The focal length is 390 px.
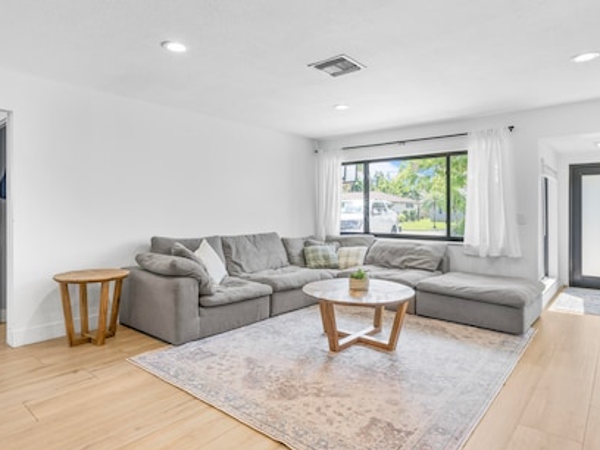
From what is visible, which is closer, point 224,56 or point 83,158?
point 224,56

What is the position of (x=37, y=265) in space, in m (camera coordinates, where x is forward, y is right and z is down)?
(3.69, -2.40, 0.37)

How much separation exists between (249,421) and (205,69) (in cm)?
274

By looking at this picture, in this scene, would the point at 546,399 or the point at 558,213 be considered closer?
the point at 546,399

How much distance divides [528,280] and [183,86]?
4254mm

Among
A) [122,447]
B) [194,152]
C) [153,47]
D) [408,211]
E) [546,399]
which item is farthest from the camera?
[408,211]

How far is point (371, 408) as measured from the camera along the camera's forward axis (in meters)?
2.38

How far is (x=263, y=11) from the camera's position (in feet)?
7.76

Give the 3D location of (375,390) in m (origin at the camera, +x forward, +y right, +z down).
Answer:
(2.60, 0.51, 1.10)

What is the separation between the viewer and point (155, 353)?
3.34 m

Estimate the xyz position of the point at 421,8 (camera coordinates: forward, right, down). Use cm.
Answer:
(227, 73, -129)

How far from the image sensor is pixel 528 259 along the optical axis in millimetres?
4522

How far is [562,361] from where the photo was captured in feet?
10.1

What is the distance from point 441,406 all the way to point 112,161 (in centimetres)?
378

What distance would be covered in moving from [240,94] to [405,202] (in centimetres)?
302

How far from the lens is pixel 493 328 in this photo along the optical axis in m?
3.80

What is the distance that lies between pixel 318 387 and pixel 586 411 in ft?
5.39

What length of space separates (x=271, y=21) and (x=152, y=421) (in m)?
2.54

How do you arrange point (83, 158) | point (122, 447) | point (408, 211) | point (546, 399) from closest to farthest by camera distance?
point (122, 447)
point (546, 399)
point (83, 158)
point (408, 211)

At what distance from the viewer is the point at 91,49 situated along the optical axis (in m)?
2.97

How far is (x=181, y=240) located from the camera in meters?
4.54

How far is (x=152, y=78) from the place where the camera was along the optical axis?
3611 mm
